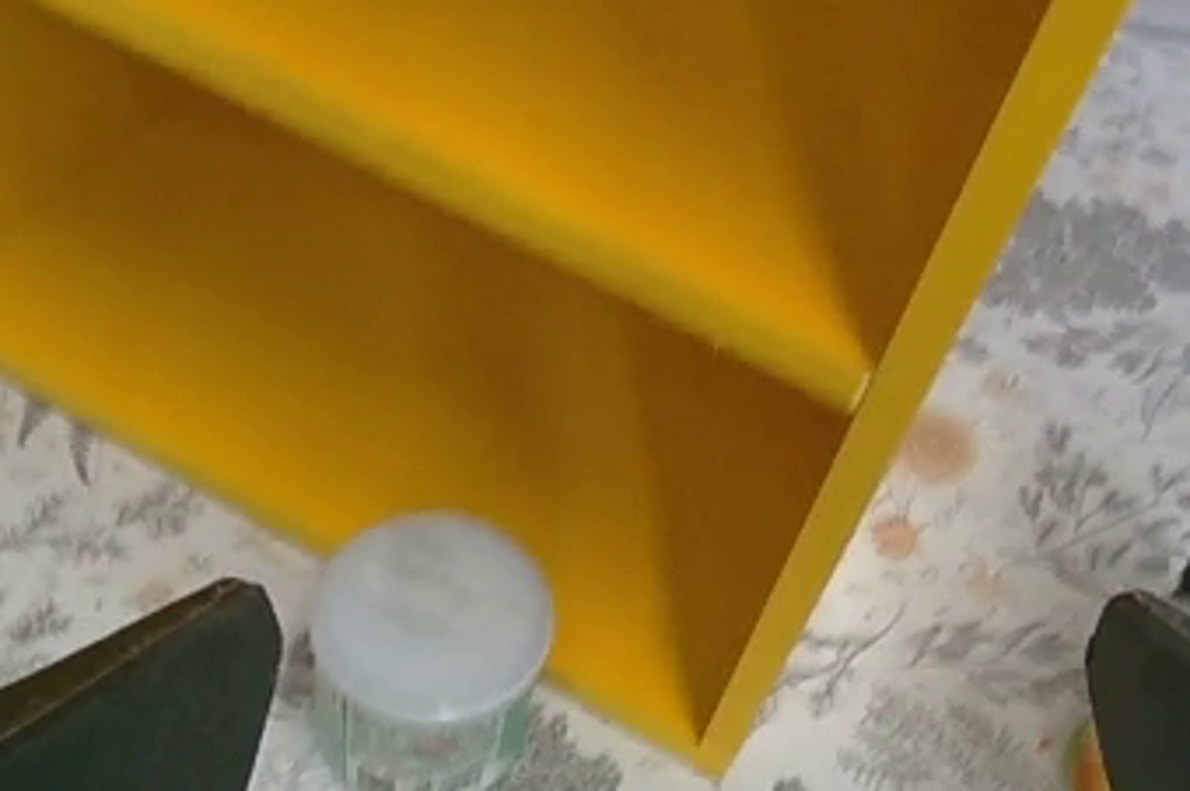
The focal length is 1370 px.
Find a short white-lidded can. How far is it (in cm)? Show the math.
Pixel: (432, 610)
Edges: (316, 661), (544, 661)
Size in the image = 544 - 316 = 228 px
Physical size ≈ 6.2 cm
Depth = focal length * physical size / size in the image = 1370 * 6.2 / 228 = 37.3 cm
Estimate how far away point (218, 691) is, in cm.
13.7
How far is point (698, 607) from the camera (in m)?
0.472
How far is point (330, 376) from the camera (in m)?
0.502
